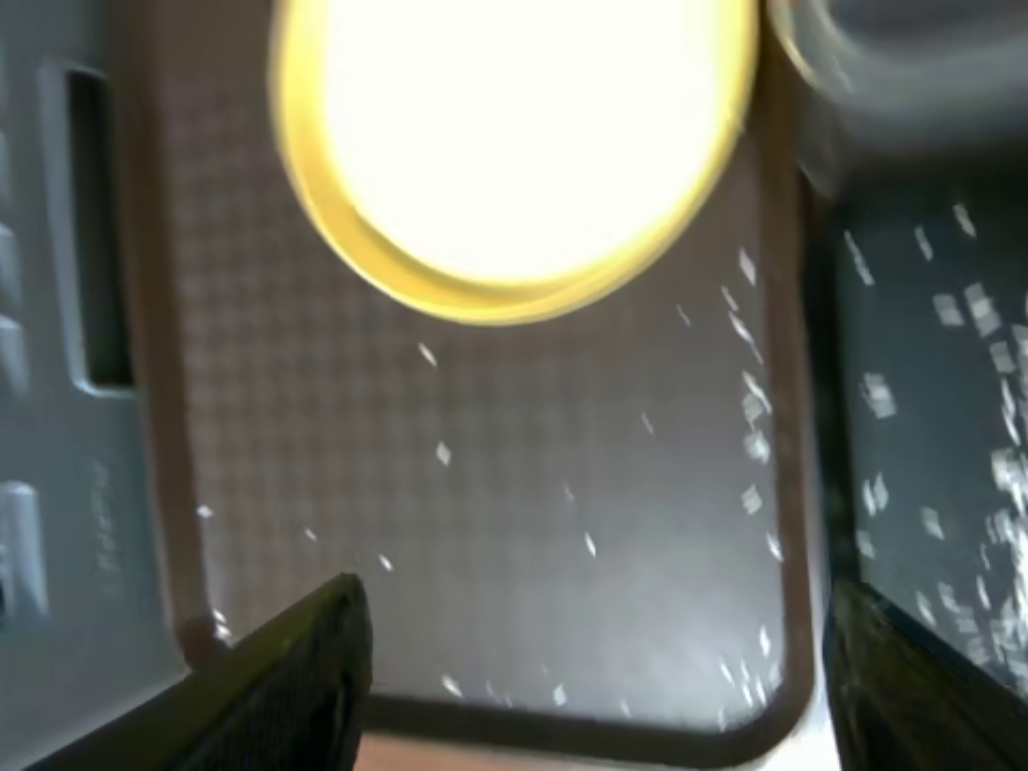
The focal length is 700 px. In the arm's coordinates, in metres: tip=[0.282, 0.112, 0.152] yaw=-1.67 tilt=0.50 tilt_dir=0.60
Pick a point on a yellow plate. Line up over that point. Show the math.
Yellow plate: at (512, 288)
Going straight down, the gripper lands at: (743, 462)
Offset right in the image ≈ -0.087 m
Offset up in the image ≈ 0.063 m
Image right, in the arm's axes = (cos(yaw), sin(yaw)) = (cos(-1.67), sin(-1.67)) = (-0.099, -0.995)
Image up, in the arm's axes = (-sin(yaw), cos(yaw)) = (0.995, -0.099)
Move = offset right × image right + offset up × image up = -0.087 × (-0.099, -0.995) + 0.063 × (0.995, -0.099) = (0.071, 0.080) m
New position = tip + move = (0.282, 0.112) + (0.071, 0.080) = (0.353, 0.192) m
Distance to move = √(0.071² + 0.080²) = 0.107 m
Lined up before the move (within 0.02 m)? 0.107 ≥ 0.02, so no
